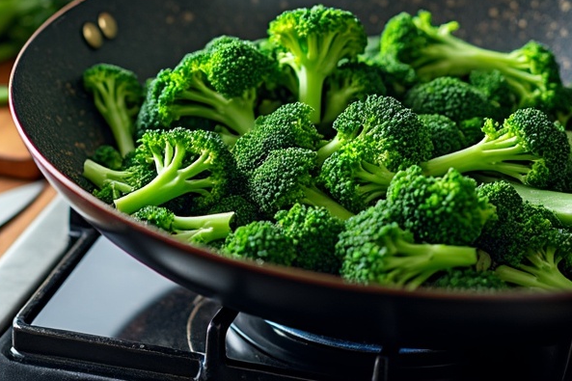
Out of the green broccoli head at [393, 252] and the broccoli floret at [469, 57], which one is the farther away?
Farther: the broccoli floret
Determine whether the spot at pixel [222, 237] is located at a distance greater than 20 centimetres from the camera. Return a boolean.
True
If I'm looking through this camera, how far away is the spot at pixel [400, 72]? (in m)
0.601 metres from the camera.
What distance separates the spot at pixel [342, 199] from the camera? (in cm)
Close to 52.6 centimetres.
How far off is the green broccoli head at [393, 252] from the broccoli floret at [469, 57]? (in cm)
15.4 centimetres
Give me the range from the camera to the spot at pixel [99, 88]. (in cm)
60.6 centimetres or so.
